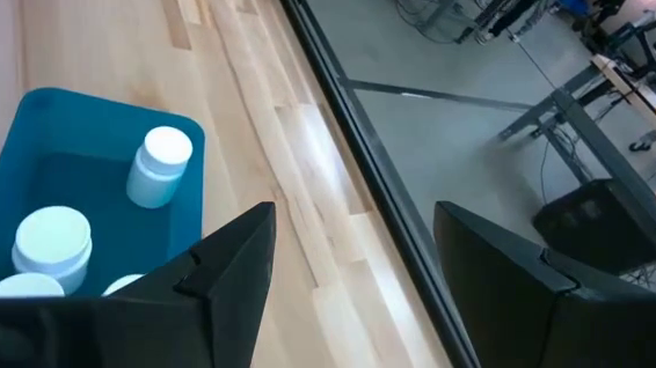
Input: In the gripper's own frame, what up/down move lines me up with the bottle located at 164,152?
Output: It's 4 cm down.
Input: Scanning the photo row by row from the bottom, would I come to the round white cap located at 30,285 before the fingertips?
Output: Yes.
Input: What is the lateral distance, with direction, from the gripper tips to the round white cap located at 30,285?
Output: It's 17 cm to the left.
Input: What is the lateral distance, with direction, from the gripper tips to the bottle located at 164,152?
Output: It's 13 cm to the left.
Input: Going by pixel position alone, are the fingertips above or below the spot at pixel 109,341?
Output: The fingertips appear above the spot at pixel 109,341 in the frame.
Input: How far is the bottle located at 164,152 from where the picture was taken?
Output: Somewhere near 28 cm.
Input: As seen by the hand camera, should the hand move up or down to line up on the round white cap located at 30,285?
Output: Down, in the image.
